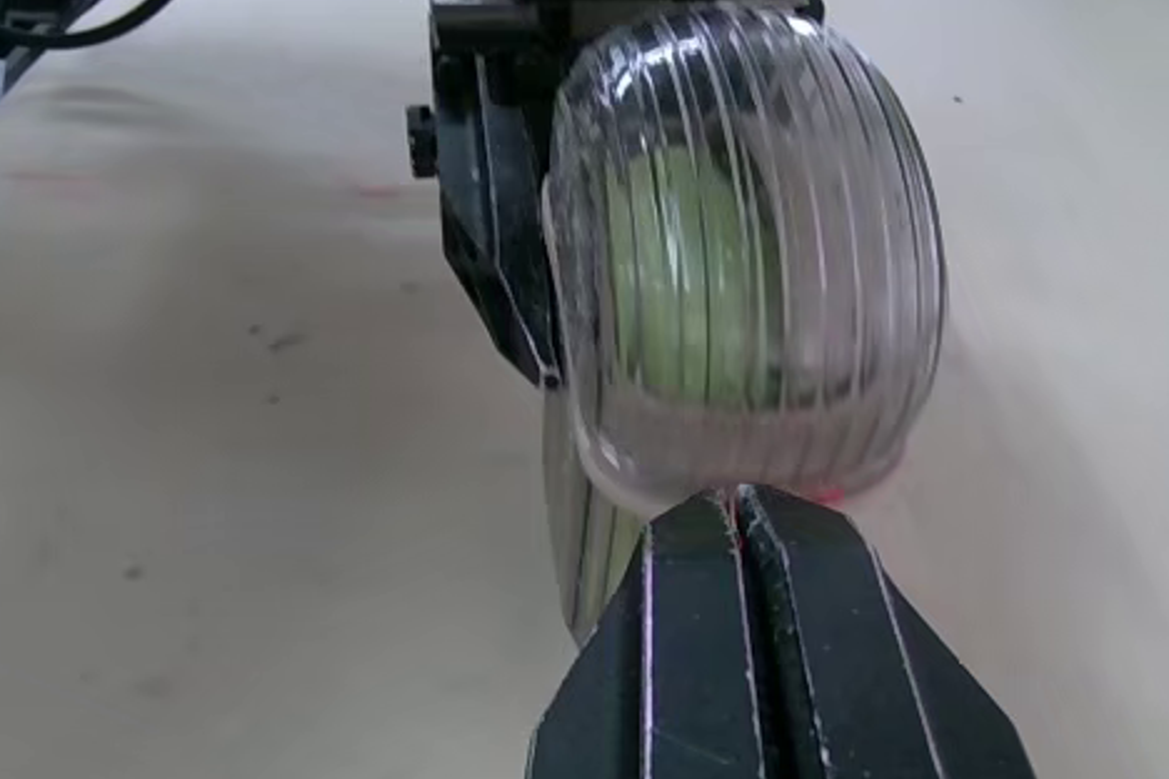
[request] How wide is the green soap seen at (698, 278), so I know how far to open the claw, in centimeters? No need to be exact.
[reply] 2 centimeters
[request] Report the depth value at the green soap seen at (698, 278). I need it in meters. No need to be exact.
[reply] 0.12 meters
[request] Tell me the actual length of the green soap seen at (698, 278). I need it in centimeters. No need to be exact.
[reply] 3 centimeters
